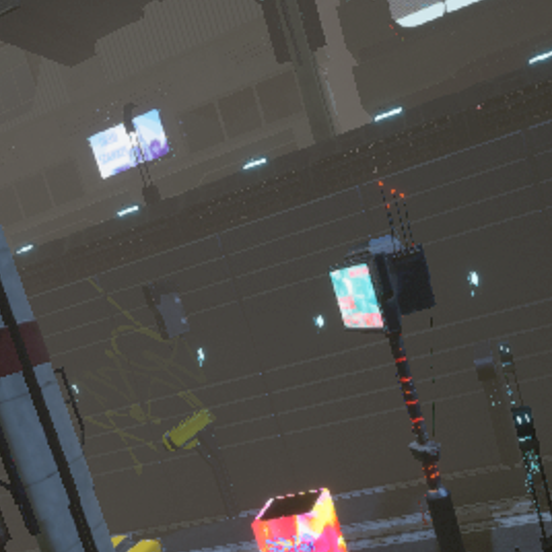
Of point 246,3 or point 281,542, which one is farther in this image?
point 246,3

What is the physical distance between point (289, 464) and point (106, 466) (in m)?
8.96

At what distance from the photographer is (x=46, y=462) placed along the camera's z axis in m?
15.1

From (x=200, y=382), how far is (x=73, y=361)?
623 centimetres

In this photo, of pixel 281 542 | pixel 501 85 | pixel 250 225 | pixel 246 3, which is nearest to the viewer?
pixel 281 542

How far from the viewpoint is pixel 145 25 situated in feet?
145

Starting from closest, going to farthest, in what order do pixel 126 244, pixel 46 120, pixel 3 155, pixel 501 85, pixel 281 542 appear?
pixel 281 542 < pixel 501 85 < pixel 126 244 < pixel 46 120 < pixel 3 155

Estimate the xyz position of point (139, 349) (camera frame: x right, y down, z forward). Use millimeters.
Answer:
(-6091, 3414, 29157)

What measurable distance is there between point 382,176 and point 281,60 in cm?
783

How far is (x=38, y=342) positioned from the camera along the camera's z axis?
1629cm

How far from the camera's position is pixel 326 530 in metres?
23.4

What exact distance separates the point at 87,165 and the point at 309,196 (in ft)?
78.1

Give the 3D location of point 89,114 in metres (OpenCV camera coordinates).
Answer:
(-12.92, -10.68, 48.36)

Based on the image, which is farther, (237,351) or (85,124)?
(85,124)

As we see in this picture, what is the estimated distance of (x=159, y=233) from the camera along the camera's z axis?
96.0ft

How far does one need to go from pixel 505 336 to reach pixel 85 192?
103 feet

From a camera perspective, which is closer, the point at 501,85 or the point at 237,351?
the point at 501,85

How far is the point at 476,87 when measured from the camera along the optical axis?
25.6 metres

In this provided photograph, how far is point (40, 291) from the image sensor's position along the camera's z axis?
101ft

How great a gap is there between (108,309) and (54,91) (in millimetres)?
22658

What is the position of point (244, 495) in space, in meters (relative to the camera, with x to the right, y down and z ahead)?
(-1.45, 9.97, 28.45)

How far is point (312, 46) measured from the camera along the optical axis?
29806 mm

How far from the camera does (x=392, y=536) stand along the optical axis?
21.4 m
